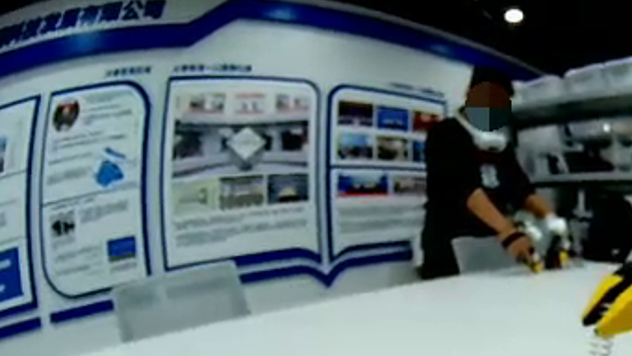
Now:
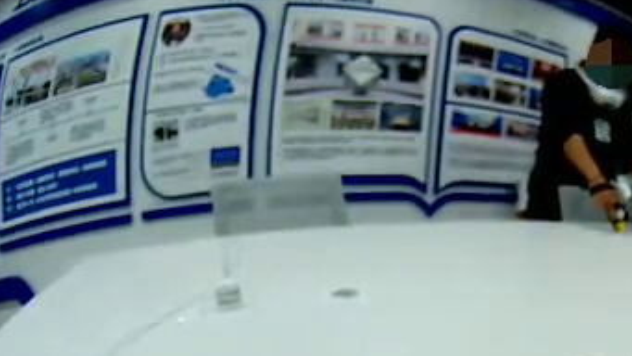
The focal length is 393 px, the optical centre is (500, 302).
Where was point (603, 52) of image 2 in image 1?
[480, 95]
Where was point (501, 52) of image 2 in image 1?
[380, 108]
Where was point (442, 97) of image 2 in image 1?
[326, 162]
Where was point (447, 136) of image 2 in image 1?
[335, 201]
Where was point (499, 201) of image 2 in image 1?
[394, 260]
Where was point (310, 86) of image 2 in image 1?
[197, 165]
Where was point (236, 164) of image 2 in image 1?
[133, 255]
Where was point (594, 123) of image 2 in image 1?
[480, 169]
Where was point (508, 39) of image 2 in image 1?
[386, 94]
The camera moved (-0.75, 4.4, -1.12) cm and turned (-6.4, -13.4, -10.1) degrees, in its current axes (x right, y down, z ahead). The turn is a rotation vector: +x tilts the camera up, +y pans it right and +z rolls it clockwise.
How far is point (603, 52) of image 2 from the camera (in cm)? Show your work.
Match in image 1: (480, 95)
Lens distortion: too large to triangulate
Depth by eye ≈ 134.9 cm
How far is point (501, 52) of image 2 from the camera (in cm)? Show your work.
Match in image 1: (380, 108)
Lens distortion: too large to triangulate
Depth by eye ≈ 221.2 cm
